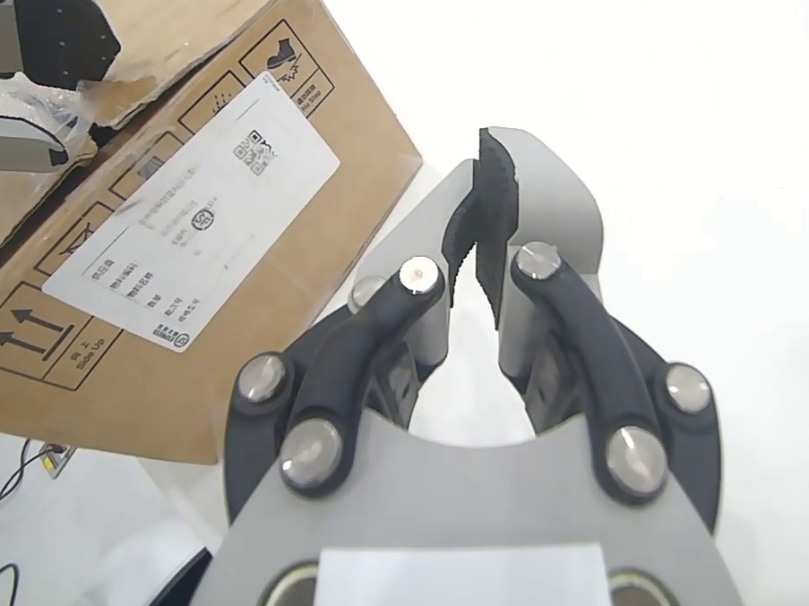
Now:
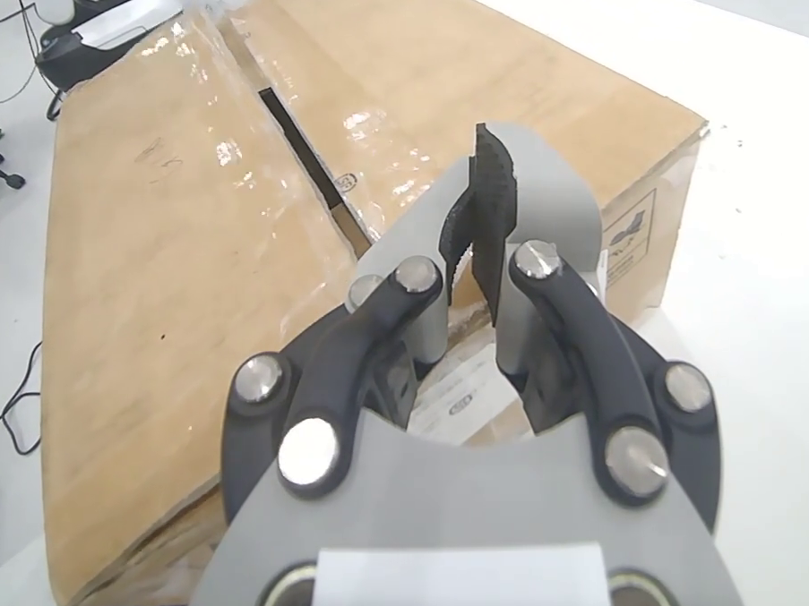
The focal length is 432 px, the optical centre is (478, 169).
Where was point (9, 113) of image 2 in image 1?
out of view
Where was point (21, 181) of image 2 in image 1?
out of view
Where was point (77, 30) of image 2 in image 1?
out of view
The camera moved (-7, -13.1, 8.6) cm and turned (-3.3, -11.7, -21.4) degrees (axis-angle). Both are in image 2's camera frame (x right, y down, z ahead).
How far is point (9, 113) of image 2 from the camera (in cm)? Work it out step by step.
Same point in image 1: out of view, so can't triangulate
Estimated depth ~ 210.2 cm
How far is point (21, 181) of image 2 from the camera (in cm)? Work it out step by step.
Same point in image 1: out of view, so can't triangulate
Estimated depth ~ 165.1 cm
